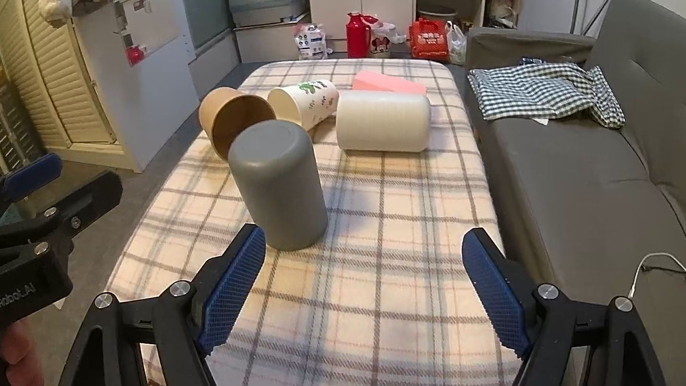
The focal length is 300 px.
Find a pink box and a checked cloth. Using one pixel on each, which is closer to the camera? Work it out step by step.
Pink box: pixel (366, 81), depth ≈ 37.9 cm
Checked cloth: pixel (363, 335), depth ≈ 19.3 cm
Compare the depths: 19.3 < 37.9
Closer to the camera: checked cloth
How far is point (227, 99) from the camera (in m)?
0.309
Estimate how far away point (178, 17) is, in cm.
128.5
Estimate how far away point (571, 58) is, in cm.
94.1
